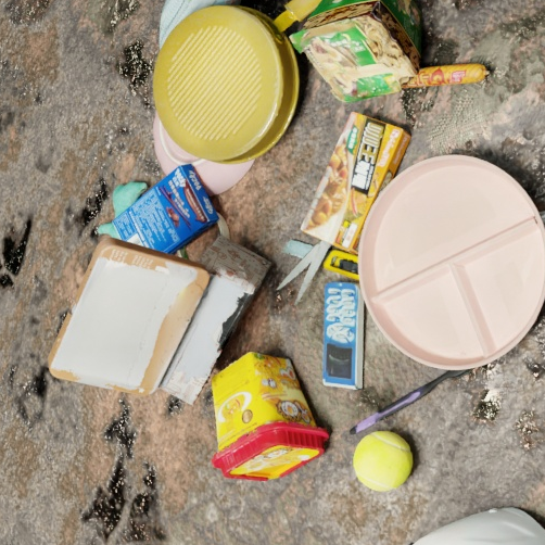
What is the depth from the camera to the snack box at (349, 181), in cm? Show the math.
Edge pixels: (382, 120), (329, 244)
Actual size across the line of sight ≈ 15.7 cm
Size in the image = √((382 − 329)² + (244 − 120)²) = 135 px
Focal length ≈ 1000 px
Depth = focal length × actual size / size in the image = 1000 × 15.7 / 135 = 116.3 cm
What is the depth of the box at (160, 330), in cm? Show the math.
Edge pixels: (218, 237), (148, 394)
Actual size across the line of sight ≈ 20.1 cm
Size in the image = √((218 − 148)² + (394 − 237)²) = 172 px
Depth = focal length × actual size / size in the image = 1000 × 20.1 / 172 = 116.9 cm
